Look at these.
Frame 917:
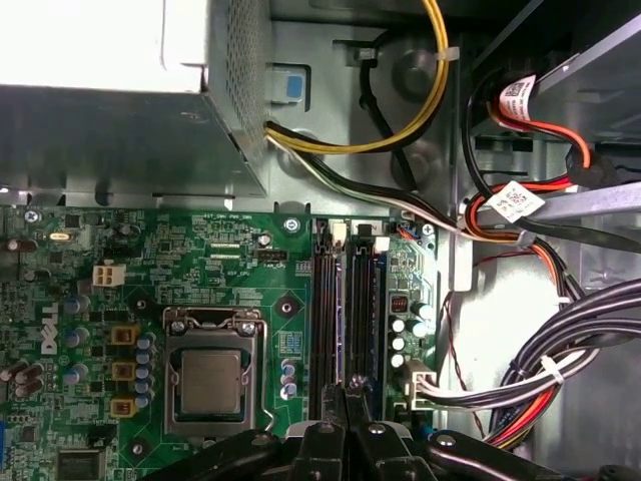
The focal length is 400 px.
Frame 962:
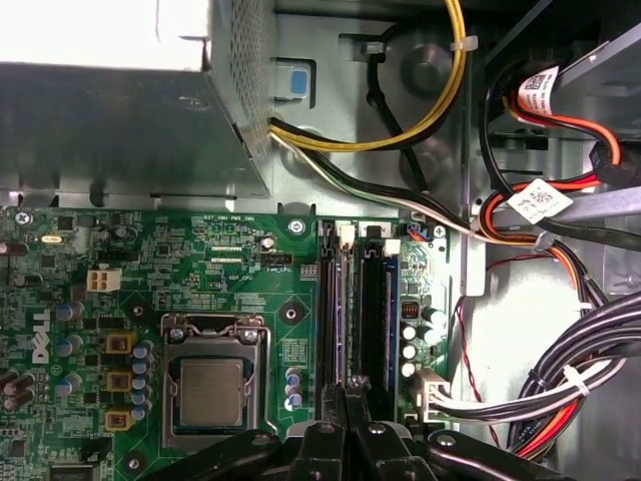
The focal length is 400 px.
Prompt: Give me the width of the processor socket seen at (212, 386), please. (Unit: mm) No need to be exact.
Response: 31 mm

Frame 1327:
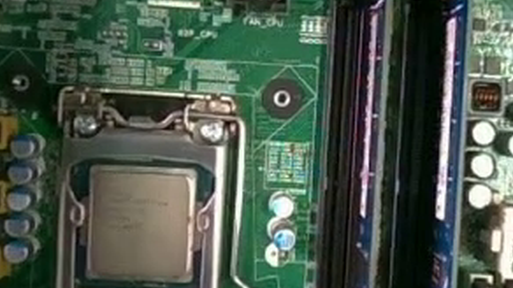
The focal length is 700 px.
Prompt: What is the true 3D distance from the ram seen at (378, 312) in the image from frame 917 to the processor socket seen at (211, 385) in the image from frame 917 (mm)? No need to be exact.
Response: 92 mm

